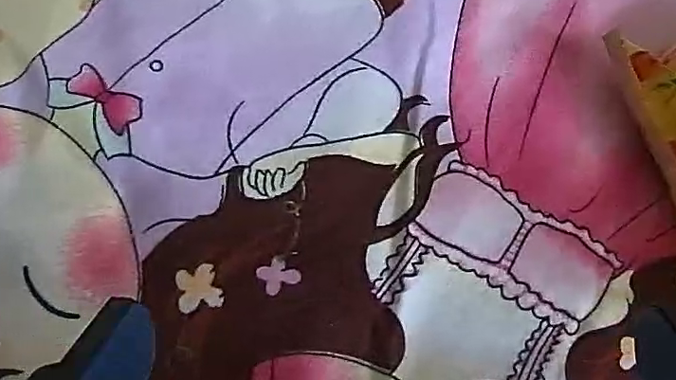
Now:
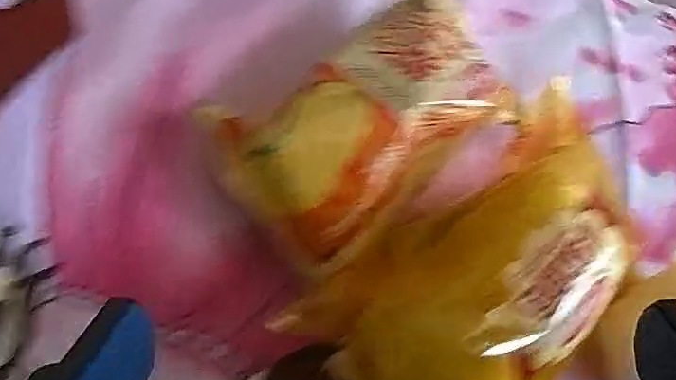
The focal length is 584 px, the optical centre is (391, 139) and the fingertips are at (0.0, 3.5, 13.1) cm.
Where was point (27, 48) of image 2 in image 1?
out of view
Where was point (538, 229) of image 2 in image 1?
out of view
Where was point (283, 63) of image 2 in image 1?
[651, 24]
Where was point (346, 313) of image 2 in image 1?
out of view
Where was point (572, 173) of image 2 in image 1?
out of view
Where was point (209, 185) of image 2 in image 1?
[609, 103]
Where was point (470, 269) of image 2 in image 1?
out of view
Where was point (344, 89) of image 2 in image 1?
out of view
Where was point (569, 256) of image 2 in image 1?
out of view
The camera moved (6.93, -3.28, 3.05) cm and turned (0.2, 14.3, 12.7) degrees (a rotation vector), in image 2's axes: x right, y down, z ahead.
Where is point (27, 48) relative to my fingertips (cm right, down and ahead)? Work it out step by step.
Match in image 1: out of view, so can't triangulate
Depth by eye: about 16.4 cm
Right of the camera: about -12.0 cm
Down from the camera: about -3.0 cm
From the fingertips = (right, down, depth) - fingertips = (-12.0, -3.0, 16.4) - (0.0, 3.5, 13.1) = (-12.0, -6.5, 3.3) cm
Between the fingers? no
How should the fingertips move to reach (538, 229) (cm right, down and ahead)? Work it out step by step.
Match in image 1: out of view, so can't triangulate
Depth by eye: about 13.0 cm
Right of the camera: about 3.4 cm
Down from the camera: about 2.1 cm
From the fingertips = (right, down, depth) - fingertips = (3.4, 2.1, 13.0) - (0.0, 3.5, 13.1) = (3.4, -1.4, -0.1) cm
Between the fingers? maybe
